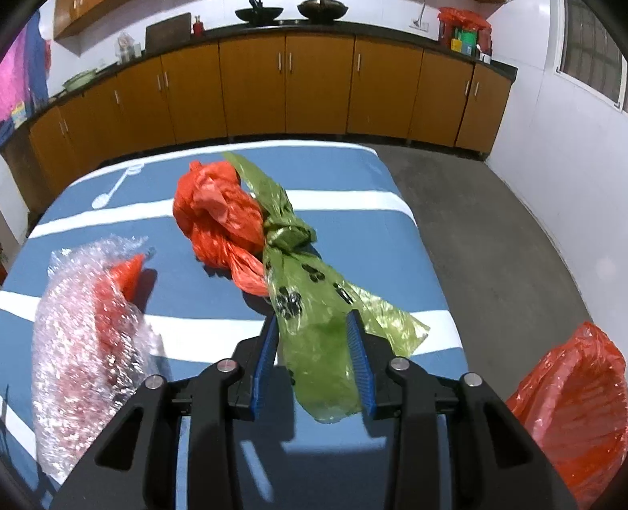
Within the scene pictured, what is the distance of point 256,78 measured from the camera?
1114 millimetres

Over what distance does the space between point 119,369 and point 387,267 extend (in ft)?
0.585

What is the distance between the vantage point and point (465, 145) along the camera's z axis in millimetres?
1432

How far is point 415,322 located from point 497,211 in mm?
1399

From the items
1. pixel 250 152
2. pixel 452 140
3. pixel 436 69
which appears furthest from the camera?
pixel 452 140

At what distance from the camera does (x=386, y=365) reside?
0.245 ft

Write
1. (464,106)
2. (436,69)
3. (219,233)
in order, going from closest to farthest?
(219,233)
(436,69)
(464,106)

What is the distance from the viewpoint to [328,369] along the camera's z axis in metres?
0.099

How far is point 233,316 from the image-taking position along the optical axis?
0.143 m

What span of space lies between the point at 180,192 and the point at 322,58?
54.77 inches

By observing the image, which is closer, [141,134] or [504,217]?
[504,217]

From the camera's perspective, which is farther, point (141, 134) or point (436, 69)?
point (141, 134)

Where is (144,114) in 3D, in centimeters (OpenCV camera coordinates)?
(-110.9, -92.6, 114.0)

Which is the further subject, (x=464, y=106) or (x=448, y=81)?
(x=464, y=106)

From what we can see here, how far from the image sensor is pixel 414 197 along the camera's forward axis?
1108mm

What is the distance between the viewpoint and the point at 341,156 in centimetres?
28.9

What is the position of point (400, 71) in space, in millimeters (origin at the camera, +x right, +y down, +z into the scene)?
(505, -1075, 1087)

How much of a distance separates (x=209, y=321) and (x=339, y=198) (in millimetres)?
156

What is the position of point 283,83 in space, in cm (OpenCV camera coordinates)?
(-17.1, -97.5, 115.4)

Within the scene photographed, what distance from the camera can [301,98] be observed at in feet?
4.044

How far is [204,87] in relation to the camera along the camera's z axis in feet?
3.623

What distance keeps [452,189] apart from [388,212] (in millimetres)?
1252

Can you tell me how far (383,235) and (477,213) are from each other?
3.916ft
